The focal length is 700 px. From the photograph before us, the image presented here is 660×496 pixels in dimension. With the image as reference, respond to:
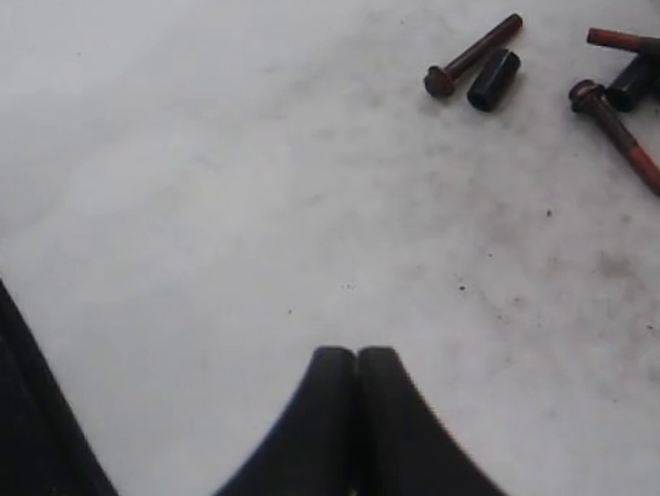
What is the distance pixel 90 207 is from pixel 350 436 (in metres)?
0.365

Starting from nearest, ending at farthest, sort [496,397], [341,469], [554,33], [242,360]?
[341,469], [496,397], [242,360], [554,33]

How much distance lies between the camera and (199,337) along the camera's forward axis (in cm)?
37.8

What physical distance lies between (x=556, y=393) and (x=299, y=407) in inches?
10.34

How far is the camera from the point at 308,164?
41.0 centimetres

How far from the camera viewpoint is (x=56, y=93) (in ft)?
1.550

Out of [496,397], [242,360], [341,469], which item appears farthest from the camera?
[242,360]

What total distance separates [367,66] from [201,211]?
0.136m

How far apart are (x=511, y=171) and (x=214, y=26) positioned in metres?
0.227

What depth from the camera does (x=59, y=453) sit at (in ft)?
1.189

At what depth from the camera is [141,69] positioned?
18.40 inches

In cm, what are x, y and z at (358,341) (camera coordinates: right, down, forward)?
(1.5, 4.7, 35.9)

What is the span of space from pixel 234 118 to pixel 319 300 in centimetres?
13.6

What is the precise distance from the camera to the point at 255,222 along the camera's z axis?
40.0 centimetres

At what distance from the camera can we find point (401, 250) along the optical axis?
375mm

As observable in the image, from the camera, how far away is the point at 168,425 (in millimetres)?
362

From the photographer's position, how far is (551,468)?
0.317 metres

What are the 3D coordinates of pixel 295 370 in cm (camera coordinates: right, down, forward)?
(-1.7, 6.2, 36.0)

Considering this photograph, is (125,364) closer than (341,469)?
No

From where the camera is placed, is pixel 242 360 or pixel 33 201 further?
pixel 33 201

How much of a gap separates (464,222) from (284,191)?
105mm

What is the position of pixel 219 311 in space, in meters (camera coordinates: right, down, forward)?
(-0.059, 0.034, 0.382)

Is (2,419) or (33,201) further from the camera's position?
(33,201)
